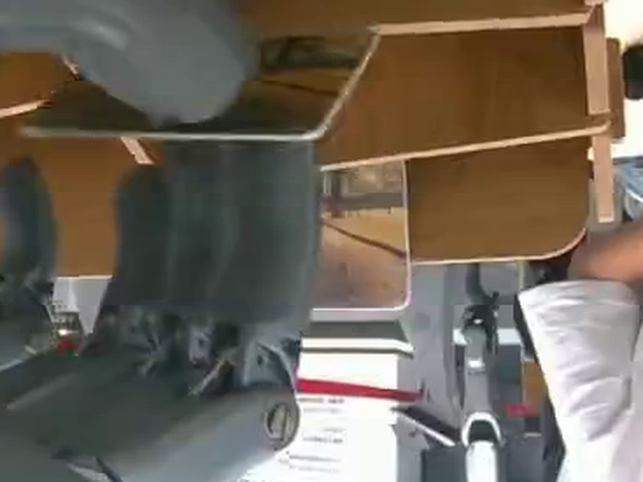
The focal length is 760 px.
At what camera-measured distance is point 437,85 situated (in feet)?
0.524

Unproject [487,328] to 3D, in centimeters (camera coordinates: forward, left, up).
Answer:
(212.8, -44.5, -24.0)

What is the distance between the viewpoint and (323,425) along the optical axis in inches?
233.46

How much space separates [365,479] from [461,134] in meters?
5.998

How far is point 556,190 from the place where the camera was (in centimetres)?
17.7

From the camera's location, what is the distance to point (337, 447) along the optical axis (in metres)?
5.902

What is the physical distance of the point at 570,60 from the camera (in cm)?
15.4

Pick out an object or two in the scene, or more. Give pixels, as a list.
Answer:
- card (288, 92)

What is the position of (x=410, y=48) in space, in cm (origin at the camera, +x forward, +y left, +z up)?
(16.4, -1.8, 4.1)

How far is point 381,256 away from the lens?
183 millimetres

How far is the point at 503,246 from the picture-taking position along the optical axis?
177 millimetres

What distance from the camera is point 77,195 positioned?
21.7 centimetres
